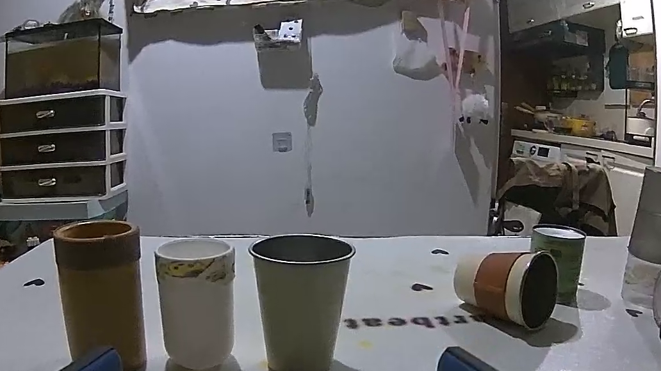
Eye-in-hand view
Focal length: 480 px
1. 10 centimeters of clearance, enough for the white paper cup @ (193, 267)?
Yes.
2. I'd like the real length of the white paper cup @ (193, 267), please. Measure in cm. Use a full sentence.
The longest visible dimension of the white paper cup @ (193, 267) is 11 centimeters.
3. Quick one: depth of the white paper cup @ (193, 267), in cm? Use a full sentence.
The white paper cup @ (193, 267) lies at roughly 35 centimeters from the camera.
